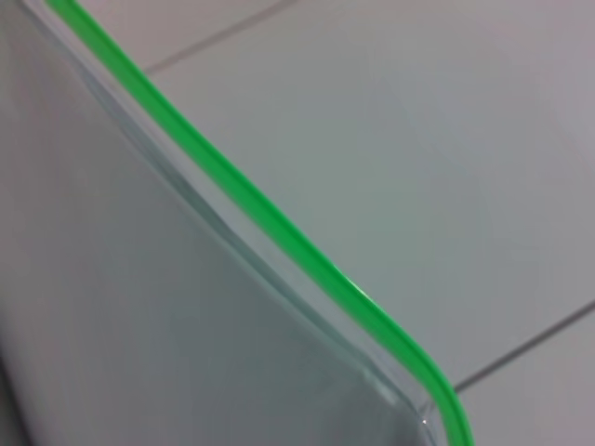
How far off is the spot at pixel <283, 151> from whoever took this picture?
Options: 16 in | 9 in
16 in
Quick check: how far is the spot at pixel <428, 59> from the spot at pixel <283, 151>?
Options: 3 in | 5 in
5 in
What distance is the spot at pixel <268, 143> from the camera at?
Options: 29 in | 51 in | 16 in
16 in
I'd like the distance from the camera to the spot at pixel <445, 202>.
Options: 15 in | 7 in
15 in
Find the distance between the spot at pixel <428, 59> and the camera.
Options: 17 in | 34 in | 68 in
17 in
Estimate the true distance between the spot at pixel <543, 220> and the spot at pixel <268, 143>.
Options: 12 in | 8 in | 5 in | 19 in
8 in
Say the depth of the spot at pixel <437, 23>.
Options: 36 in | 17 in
17 in
